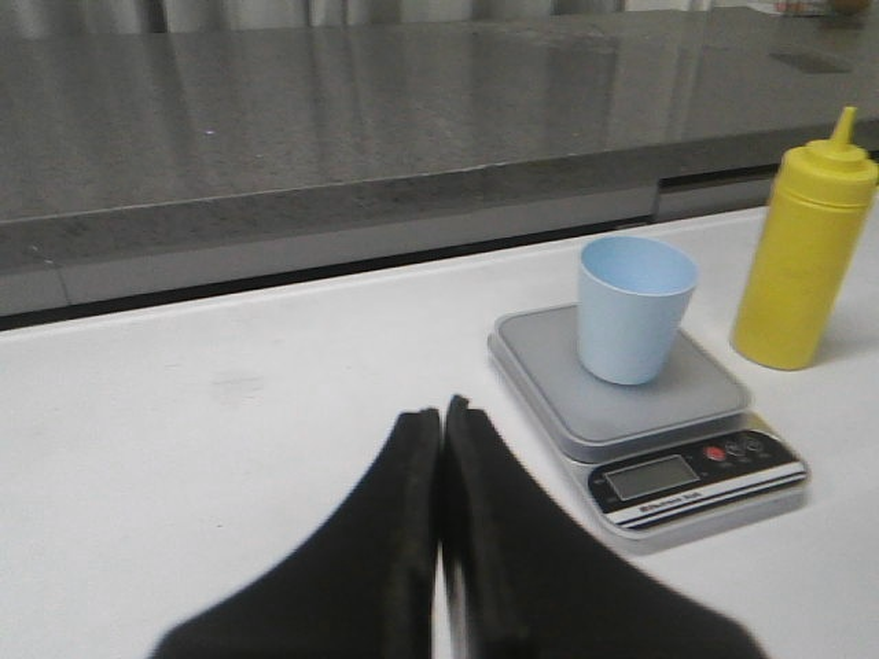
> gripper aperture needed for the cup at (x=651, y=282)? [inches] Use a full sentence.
The breadth of the cup at (x=651, y=282) is about 2.6 inches.
